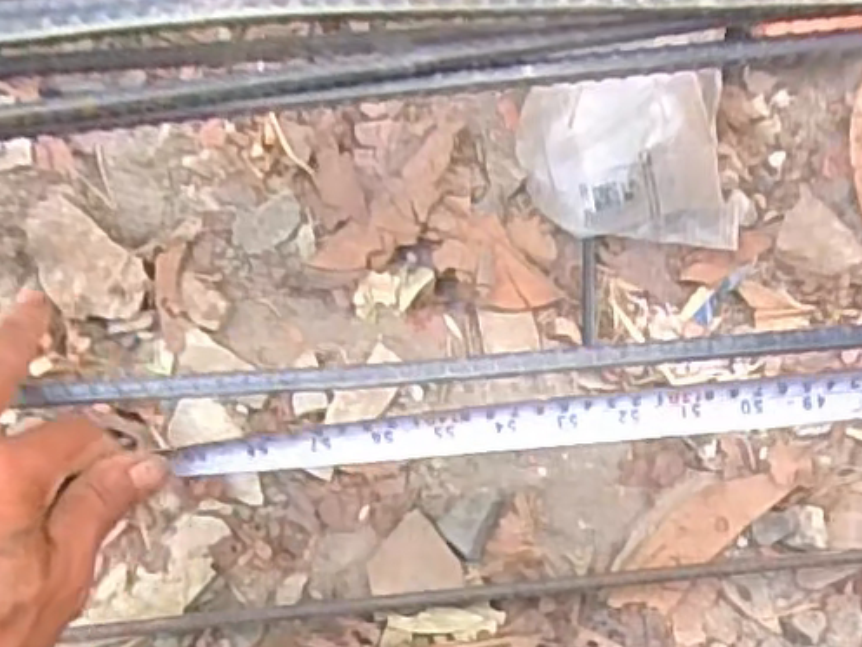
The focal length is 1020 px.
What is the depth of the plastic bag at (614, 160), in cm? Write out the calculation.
Edges: (516, 158), (718, 158)
True size ≈ 10.9 cm
Apparent size = 718 - 516 = 202 px
Depth = focal length * true size / apparent size = 1020 * 10.9 / 202 = 55.0 cm
